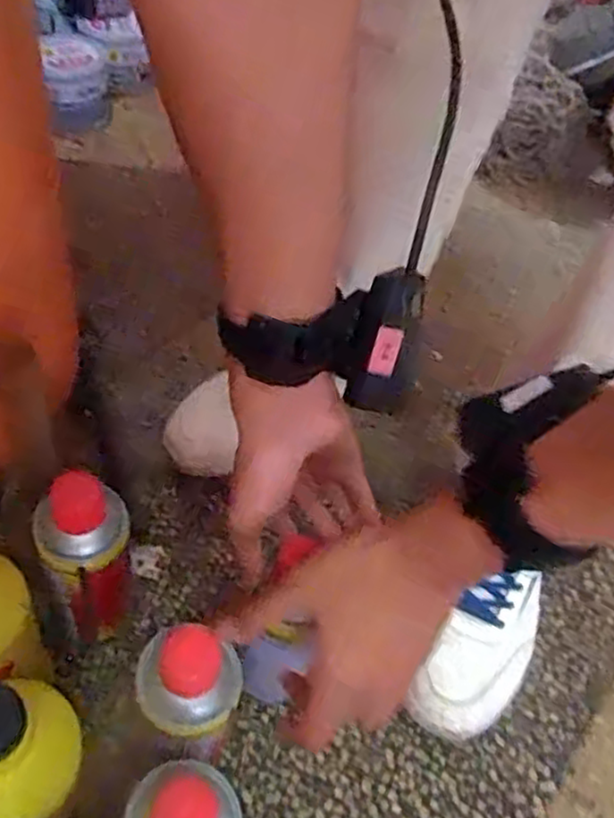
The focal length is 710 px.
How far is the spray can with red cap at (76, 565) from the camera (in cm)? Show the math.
Opposite edges: (54, 478), (121, 618)
True span ≈ 11.5 cm
Span in pixels = √((121 - 54)² + (618 - 478)²) = 155 px
Distance = focal length · true span / span in pixels = 710 · 11.5 / 155 = 52.7 cm
